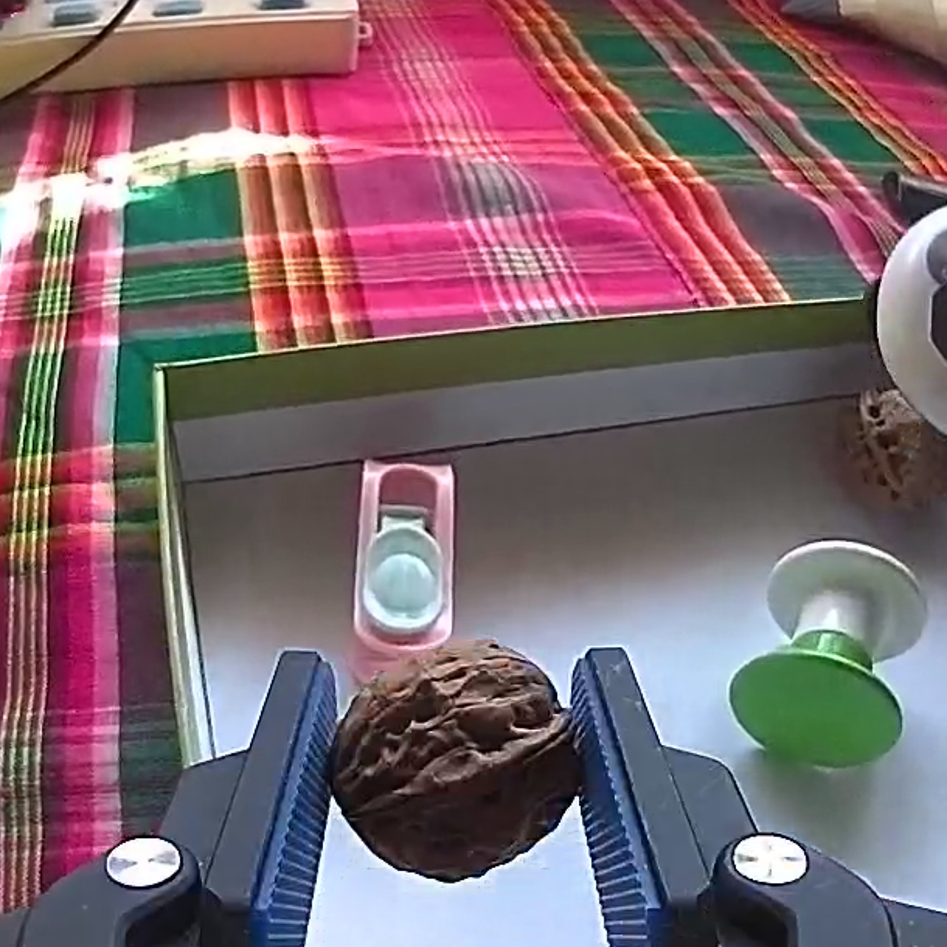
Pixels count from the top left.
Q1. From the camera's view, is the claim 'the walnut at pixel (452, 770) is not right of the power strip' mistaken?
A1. Yes

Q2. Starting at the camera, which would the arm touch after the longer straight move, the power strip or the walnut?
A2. The power strip

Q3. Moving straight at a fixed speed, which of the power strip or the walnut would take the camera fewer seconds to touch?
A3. The walnut

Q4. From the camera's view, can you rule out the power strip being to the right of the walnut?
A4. Yes

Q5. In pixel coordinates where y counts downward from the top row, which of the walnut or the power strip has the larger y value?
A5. The walnut

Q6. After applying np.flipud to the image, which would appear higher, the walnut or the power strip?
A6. The walnut

